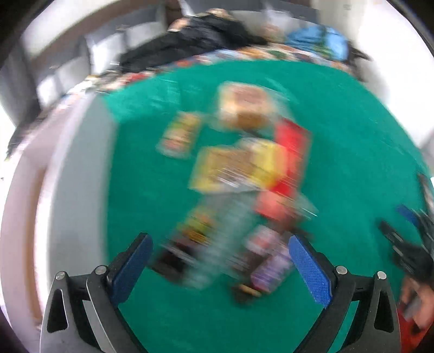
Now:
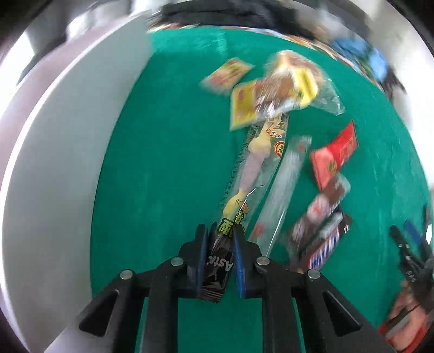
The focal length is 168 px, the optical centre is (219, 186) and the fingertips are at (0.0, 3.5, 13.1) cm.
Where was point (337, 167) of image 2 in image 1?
[293, 188]
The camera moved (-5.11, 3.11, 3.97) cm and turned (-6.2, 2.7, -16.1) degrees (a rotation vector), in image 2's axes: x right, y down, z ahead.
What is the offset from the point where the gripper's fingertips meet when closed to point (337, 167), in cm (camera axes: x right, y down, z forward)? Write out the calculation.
In image 1: (293, 188)
Lens distortion: too large to triangulate
Estimated depth ≈ 15.0 cm
Right of the camera ≈ 12.9 cm
Down from the camera ≈ -2.1 cm
Offset = (right, down, depth) − fingertips = (12.9, -2.1, 15.0) − (0.0, 3.5, 13.1) = (12.9, -5.6, 1.9) cm
If I closed now, would that point be between the fingertips? no
